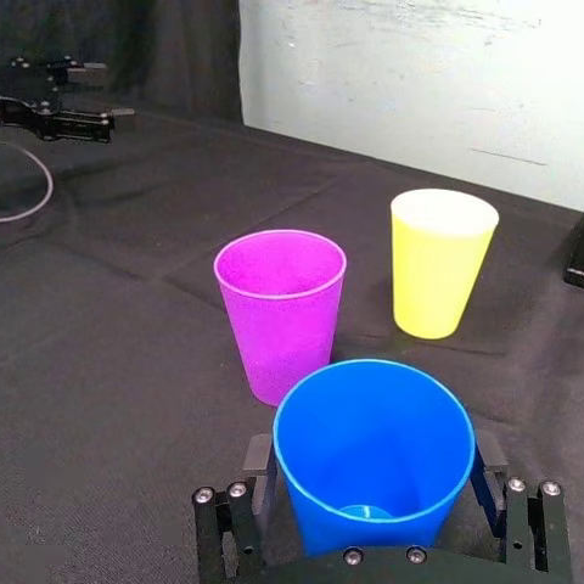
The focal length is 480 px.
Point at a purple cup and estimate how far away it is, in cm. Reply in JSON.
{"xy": [279, 276], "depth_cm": 27.1}
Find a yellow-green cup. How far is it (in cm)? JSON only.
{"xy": [451, 243], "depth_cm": 26.2}
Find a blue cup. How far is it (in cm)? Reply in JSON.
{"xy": [376, 441], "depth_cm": 18.9}
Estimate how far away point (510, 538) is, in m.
0.139
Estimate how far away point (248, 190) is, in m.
0.508
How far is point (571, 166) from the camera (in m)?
0.711
